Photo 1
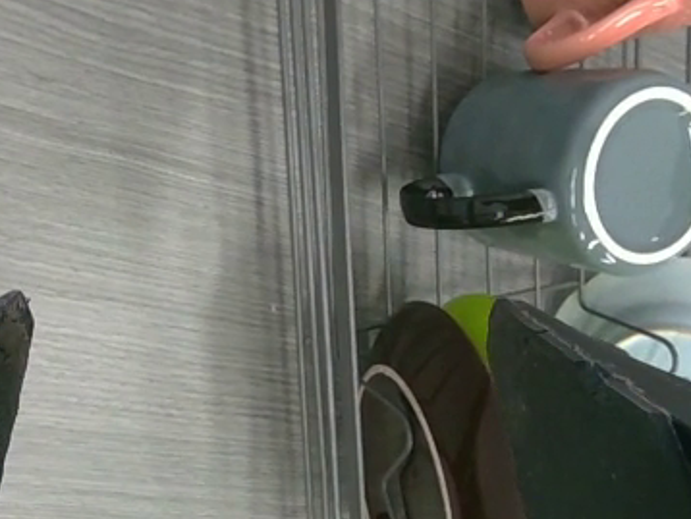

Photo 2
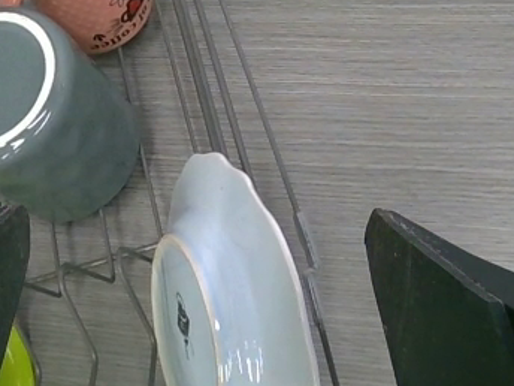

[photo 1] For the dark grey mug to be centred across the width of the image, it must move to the left.
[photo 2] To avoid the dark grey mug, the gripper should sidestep right.
